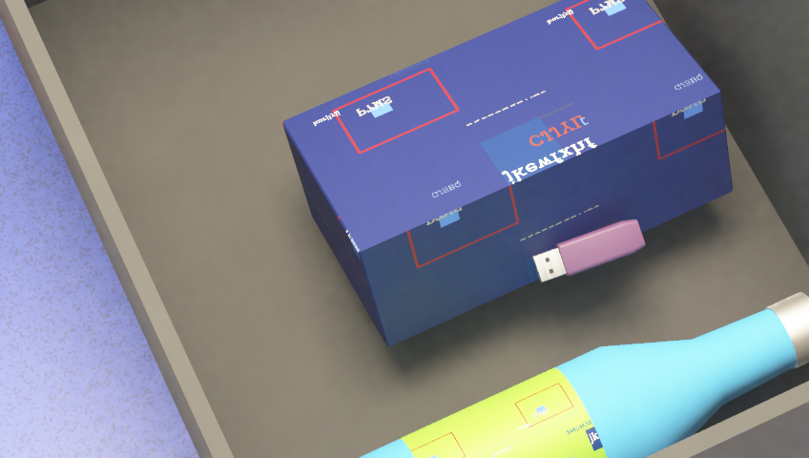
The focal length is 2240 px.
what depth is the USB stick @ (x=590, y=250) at 0.994m
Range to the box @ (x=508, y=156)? 0.975m
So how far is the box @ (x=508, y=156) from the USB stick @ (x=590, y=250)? 0.058m
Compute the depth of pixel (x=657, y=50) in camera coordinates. 1.003m
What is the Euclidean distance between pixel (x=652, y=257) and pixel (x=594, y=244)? 0.066m
